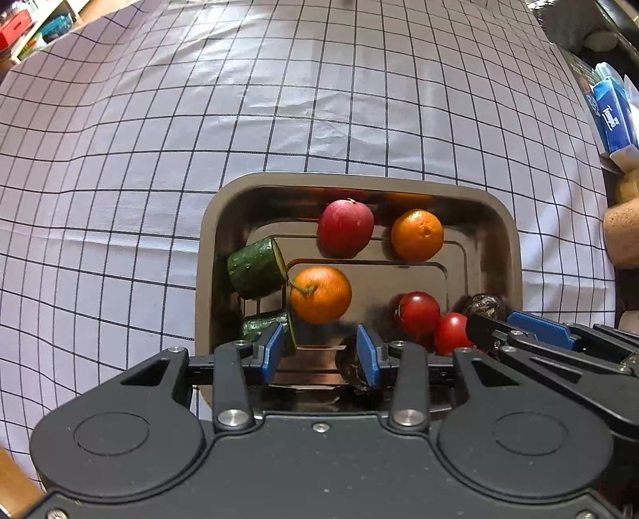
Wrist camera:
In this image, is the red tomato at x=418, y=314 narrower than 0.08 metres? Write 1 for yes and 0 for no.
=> 1
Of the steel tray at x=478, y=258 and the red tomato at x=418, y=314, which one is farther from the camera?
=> The steel tray
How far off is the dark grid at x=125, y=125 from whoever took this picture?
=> 9.7 inches
